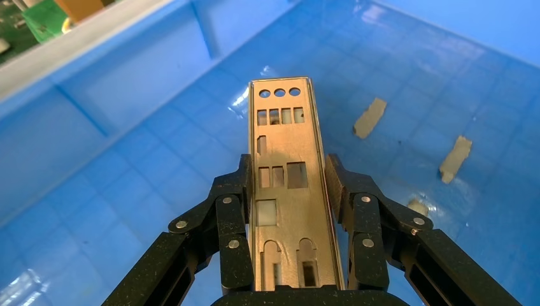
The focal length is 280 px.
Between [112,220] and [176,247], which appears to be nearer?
[176,247]

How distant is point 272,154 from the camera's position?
0.171 meters

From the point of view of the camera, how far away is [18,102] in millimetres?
175

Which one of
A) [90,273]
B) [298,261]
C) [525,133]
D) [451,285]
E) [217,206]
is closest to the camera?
[451,285]

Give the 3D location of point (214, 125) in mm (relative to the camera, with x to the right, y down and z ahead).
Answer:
(-50, -27, 244)

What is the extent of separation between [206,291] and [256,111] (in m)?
0.122

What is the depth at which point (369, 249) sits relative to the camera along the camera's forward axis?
0.297 ft

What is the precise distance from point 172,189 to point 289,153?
0.334 feet

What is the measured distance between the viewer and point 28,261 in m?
0.193

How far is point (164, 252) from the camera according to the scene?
0.302 feet

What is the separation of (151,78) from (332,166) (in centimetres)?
17.5

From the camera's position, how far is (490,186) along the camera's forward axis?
0.202m

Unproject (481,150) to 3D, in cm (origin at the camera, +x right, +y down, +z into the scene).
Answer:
(16.7, -0.4, 21.8)

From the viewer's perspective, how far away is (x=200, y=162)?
226 mm

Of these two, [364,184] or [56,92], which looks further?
[56,92]

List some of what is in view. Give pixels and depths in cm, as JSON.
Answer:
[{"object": "held plate", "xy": [283, 185], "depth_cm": 16.0}]

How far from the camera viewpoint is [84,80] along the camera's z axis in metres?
0.196

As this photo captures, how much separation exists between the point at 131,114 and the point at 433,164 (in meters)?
0.253
